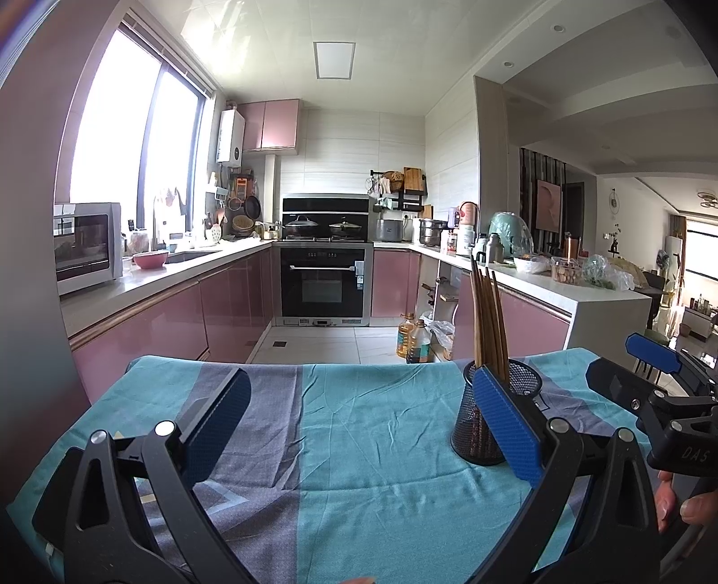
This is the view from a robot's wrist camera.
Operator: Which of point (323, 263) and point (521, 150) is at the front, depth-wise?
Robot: point (323, 263)
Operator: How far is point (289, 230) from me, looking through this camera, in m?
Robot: 2.52
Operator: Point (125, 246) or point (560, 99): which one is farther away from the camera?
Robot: point (560, 99)
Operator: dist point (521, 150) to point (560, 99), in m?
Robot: 1.43
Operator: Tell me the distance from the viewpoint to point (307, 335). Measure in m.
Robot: 2.35
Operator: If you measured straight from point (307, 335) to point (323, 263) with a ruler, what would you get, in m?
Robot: 0.64
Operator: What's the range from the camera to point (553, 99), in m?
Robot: 1.61
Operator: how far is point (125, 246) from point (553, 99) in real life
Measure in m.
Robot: 3.43
